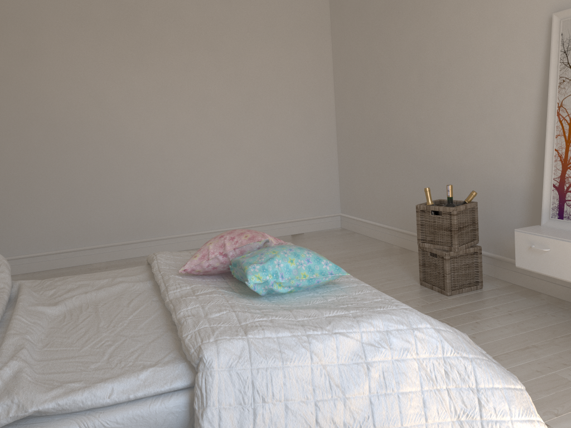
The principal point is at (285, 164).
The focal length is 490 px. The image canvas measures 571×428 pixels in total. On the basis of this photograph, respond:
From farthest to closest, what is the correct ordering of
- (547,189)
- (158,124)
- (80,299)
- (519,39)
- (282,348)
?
(158,124)
(519,39)
(547,189)
(80,299)
(282,348)

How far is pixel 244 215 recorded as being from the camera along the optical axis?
484 centimetres

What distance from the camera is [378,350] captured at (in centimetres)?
134

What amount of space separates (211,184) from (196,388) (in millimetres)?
3609

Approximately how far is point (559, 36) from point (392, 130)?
1.72 metres

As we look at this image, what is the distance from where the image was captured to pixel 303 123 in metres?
5.05

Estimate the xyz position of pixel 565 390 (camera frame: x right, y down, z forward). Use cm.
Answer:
(107, 86, 188)

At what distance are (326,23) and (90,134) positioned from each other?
258 centimetres

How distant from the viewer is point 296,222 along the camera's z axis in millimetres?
5046

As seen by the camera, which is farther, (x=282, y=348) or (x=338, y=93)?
(x=338, y=93)

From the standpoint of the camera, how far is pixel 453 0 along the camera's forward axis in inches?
135

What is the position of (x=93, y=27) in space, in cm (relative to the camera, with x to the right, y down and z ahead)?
(-167, -119, 426)

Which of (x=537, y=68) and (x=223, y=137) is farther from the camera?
(x=223, y=137)

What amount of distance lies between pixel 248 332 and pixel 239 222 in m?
3.58

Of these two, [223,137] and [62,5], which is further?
[223,137]

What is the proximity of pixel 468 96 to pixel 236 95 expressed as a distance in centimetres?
223

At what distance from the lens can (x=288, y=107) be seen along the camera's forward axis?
4.97 meters

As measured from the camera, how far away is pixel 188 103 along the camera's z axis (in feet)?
15.1

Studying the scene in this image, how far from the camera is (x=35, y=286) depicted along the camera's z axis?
6.54ft

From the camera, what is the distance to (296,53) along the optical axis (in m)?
4.99

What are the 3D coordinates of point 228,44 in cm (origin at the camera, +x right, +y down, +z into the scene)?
(-54, -115, 472)

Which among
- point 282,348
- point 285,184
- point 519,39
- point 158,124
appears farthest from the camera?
point 285,184

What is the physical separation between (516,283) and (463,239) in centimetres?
48
